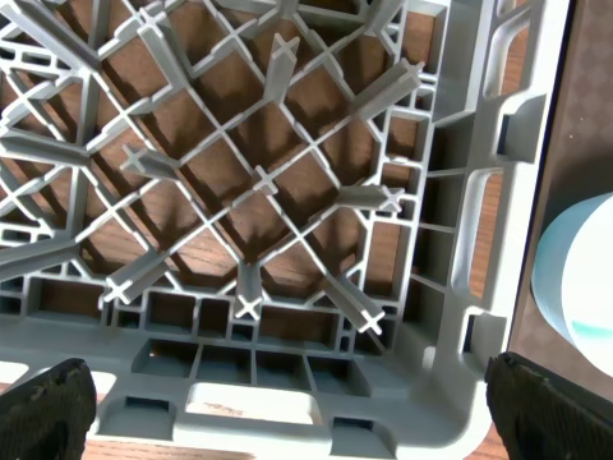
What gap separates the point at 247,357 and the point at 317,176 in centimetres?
12.0

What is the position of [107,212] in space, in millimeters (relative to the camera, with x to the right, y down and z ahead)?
(-110, -10, 224)

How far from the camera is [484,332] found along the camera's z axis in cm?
19.2

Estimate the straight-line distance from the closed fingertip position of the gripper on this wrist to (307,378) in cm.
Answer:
14.1

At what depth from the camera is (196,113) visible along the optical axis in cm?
25.0

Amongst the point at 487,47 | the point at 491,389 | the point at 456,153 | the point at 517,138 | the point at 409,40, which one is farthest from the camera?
the point at 409,40

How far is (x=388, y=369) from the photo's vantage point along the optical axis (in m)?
0.247

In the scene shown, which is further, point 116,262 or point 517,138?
point 116,262

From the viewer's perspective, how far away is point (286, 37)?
0.818 feet

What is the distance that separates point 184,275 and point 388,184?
14.1 cm

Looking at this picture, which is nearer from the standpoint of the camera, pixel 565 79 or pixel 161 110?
pixel 161 110

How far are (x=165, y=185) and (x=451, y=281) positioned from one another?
17.3cm

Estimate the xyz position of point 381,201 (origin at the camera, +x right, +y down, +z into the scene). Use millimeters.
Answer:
(32, -12, 179)

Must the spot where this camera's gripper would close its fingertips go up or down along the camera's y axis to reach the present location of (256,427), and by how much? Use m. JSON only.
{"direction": "down", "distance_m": 0.049}

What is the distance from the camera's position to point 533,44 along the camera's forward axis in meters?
0.176

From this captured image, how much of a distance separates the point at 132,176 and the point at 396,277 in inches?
6.95

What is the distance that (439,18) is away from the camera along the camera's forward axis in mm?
261

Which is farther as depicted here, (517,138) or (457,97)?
(457,97)

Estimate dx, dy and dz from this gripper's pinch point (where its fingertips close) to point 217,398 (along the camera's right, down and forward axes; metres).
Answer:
(-0.038, 0.048, 0.104)

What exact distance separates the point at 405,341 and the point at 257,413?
0.325ft

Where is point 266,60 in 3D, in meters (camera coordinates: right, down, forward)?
(-0.025, -0.103, 0.252)

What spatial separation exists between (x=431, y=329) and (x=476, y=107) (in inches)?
4.77

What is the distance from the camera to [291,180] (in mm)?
260

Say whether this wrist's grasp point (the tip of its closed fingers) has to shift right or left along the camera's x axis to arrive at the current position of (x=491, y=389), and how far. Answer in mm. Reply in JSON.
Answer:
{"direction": "right", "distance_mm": 46}

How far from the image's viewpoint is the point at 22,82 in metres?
0.227

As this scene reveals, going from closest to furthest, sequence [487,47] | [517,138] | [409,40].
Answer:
[517,138]
[487,47]
[409,40]

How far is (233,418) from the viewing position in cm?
17.5
